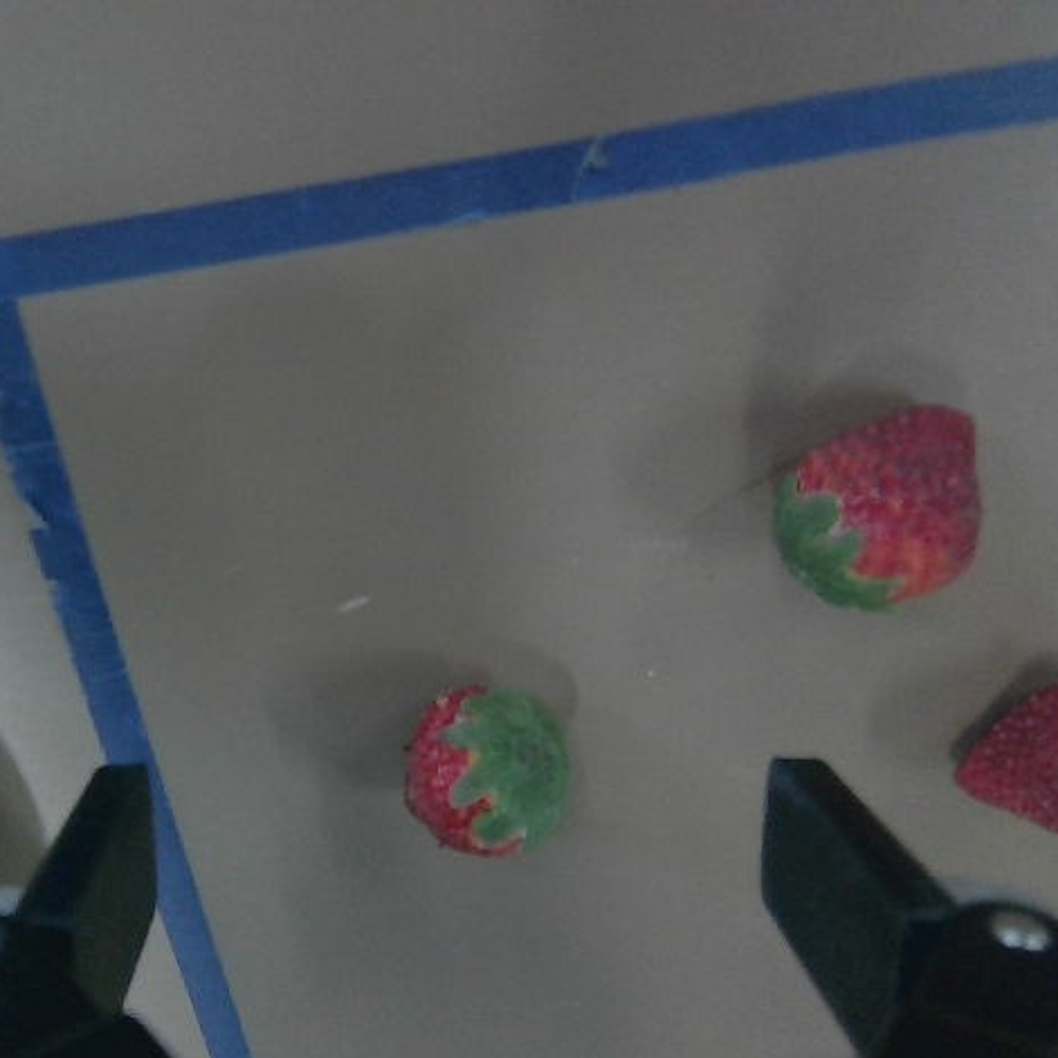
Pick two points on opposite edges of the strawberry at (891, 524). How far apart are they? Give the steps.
Actual size: about 2.9 cm
Opposite edges: (853, 431), (919, 593)
Apparent size = sqrt((919 - 853)^2 + (593 - 431)^2) = 175 px
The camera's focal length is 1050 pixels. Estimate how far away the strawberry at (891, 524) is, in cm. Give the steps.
Distance = focal length * actual size / apparent size = 1050 * 2.9 / 175 = 17.4 cm
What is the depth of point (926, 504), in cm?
16.8
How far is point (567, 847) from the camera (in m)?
0.232
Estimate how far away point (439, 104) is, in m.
0.159
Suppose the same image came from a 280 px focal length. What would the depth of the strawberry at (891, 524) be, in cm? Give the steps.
Distance = focal length * actual size / apparent size = 280 * 2.9 / 175 = 4.6 cm
